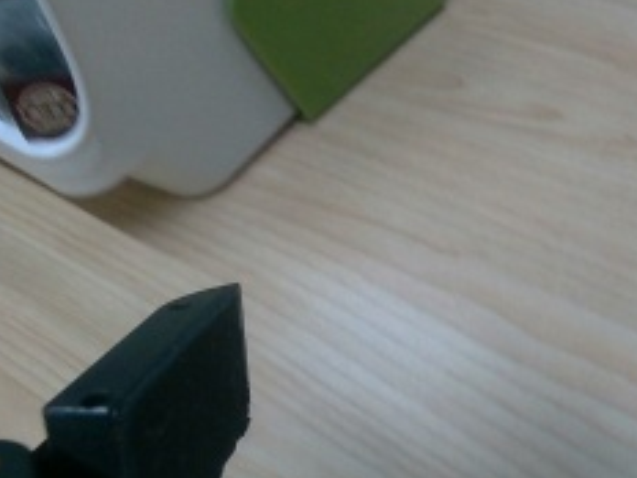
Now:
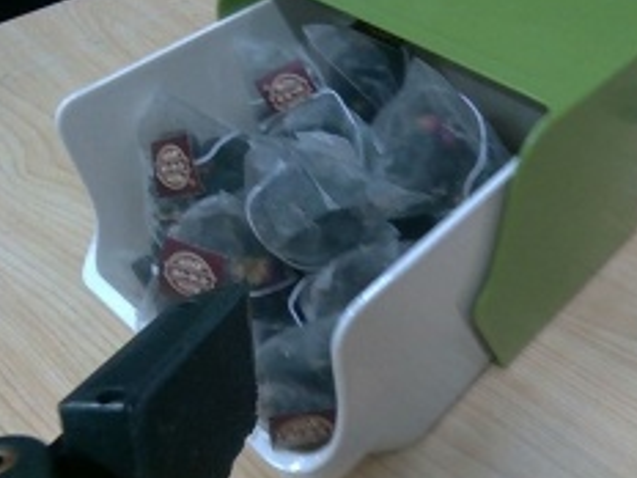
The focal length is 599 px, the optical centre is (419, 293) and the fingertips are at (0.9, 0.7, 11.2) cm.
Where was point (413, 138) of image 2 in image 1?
out of view
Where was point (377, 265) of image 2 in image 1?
out of view
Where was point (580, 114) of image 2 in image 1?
out of view
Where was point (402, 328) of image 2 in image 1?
out of view
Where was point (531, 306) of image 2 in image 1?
[331, 59]
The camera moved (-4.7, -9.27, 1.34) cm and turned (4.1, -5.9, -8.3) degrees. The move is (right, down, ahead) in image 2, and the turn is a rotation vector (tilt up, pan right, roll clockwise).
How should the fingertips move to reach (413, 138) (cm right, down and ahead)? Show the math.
Same point in image 1: out of view, so can't triangulate
Depth by eye ≈ 18.7 cm
Right of the camera = (x - centre x) * depth / focal length = (413 - 419) * 18.7 / 599 = -0.2 cm
Down from the camera = (y - centre y) * depth / focal length = (138 - 293) * 18.7 / 599 = -4.8 cm
From the fingertips = (right, down, depth) - fingertips = (-0.2, -4.8, 18.7) - (0.9, 0.7, 11.2) = (-1.1, -5.5, 7.5) cm
Would closing now pinch that exact spot? no
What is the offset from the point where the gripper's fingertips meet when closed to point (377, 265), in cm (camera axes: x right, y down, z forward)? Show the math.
Same point in image 1: out of view, so can't triangulate
Depth by eye ≈ 17.4 cm
Right of the camera = (x - centre x) * depth / focal length = (377 - 419) * 17.4 / 599 = -1.2 cm
Down from the camera = (y - centre y) * depth / focal length = (265 - 293) * 17.4 / 599 = -0.8 cm
From the fingertips = (right, down, depth) - fingertips = (-1.2, -0.8, 17.4) - (0.9, 0.7, 11.2) = (-2.1, -1.5, 6.2) cm
Would closing now pinch that exact spot? no
